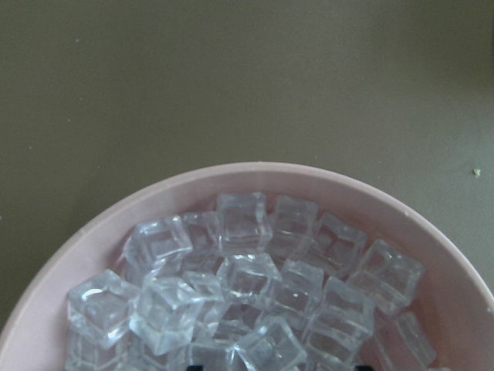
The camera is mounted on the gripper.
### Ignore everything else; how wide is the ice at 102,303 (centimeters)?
Looks like 2.7 cm.

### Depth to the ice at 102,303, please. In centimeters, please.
I'd estimate 15.2 cm.

